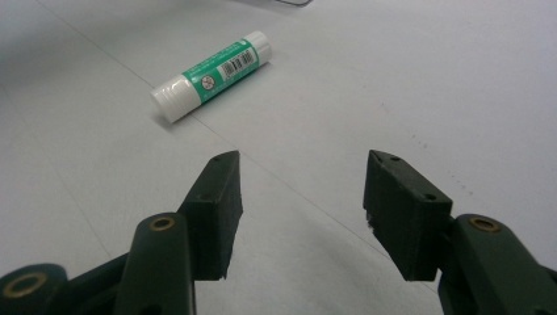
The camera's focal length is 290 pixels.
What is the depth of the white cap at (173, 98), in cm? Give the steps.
True span ≈ 2.6 cm
Edges: (159, 108), (192, 86)
Span in the image = sqrt((192 - 159)^2 + (108 - 86)^2) = 40 px
Distance from the camera = focal length * true span / span in the image = 290 * 2.6 / 40 = 18.9 cm
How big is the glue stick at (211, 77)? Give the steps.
True span ≈ 9.6 cm
Edges: (159, 108), (269, 44)
Span in the image = sqrt((269 - 159)^2 + (108 - 44)^2) = 127 px
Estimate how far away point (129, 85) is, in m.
0.24
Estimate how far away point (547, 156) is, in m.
0.15
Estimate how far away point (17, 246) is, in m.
0.16
